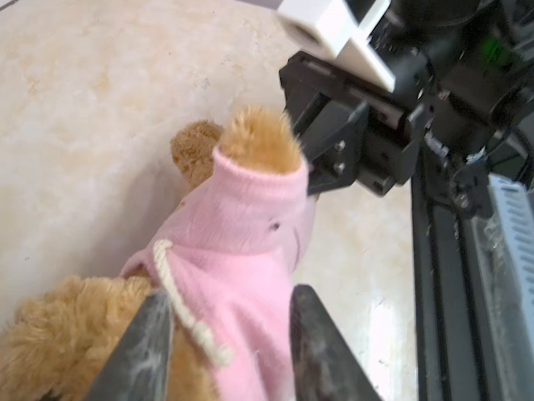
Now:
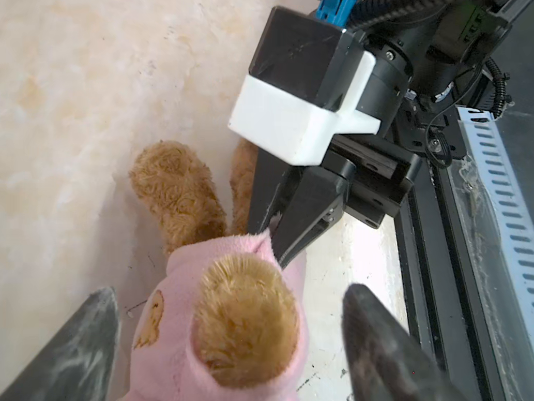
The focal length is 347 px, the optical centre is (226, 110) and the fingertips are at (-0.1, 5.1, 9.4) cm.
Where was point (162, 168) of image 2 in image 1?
[201, 132]
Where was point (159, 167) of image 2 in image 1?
[199, 131]
